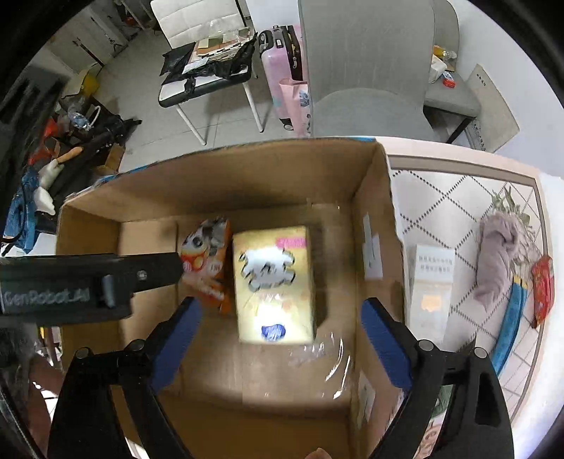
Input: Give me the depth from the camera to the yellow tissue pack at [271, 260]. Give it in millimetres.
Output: 167
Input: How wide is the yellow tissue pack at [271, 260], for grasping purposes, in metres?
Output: 0.062
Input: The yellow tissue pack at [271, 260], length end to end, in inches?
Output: 3.6
